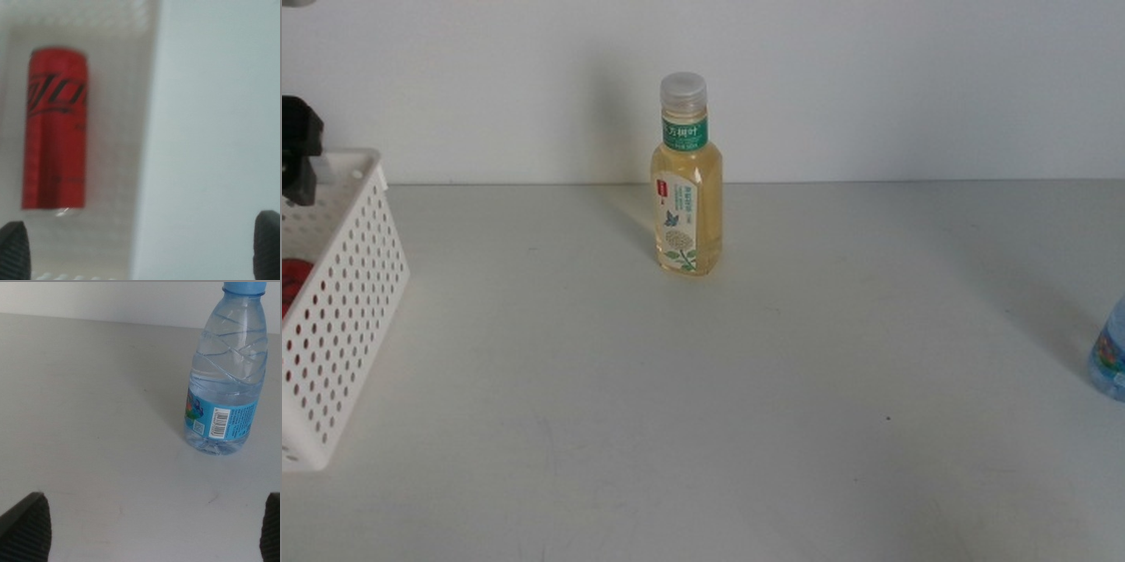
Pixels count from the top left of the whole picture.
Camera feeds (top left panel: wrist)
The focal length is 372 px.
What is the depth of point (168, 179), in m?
0.351
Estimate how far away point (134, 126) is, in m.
0.356
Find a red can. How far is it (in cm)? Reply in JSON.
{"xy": [56, 128], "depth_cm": 30.8}
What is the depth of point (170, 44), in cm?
37.1
